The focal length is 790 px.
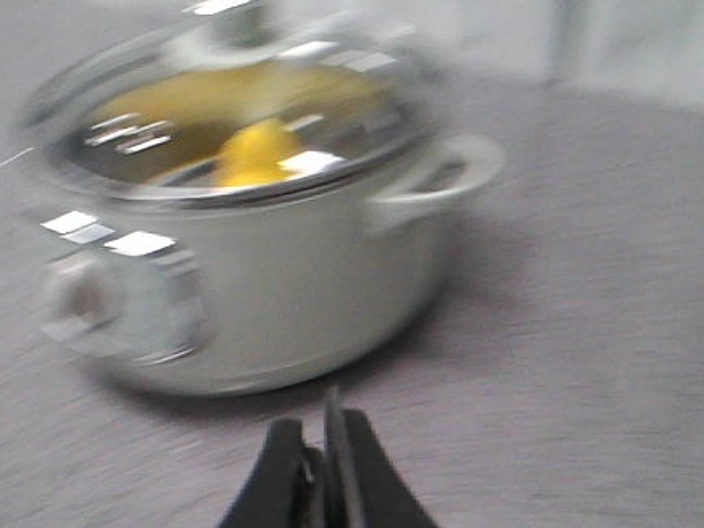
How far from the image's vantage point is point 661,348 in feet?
1.558

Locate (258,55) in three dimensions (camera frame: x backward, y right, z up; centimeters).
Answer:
(-41.6, -4.9, 11.0)

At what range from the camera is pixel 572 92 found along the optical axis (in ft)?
2.492

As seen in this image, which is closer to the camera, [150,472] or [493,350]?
[150,472]

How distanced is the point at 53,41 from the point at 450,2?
18.79 inches

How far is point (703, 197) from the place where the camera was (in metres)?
0.609

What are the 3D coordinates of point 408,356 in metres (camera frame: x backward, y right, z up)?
(-0.475, 0.033, -0.055)

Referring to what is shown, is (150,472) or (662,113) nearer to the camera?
(150,472)

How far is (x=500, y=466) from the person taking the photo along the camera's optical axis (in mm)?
407

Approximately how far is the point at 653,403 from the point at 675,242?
165 millimetres

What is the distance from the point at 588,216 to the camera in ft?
1.949

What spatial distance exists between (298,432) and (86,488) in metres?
0.331

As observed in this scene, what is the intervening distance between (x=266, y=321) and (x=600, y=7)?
1.610ft

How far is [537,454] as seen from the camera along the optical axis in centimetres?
41.2

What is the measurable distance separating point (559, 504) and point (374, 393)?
0.115m

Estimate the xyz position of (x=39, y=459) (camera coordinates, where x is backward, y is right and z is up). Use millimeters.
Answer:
(-417, -167, -104)

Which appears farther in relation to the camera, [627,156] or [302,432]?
[627,156]

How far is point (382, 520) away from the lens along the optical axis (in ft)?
0.276

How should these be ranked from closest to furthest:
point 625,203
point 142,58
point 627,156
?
point 142,58 → point 625,203 → point 627,156

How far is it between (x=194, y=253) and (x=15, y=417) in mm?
166

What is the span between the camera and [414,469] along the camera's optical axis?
0.406 meters

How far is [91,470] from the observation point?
1.346 feet

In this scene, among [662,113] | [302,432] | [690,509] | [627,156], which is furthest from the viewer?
[662,113]
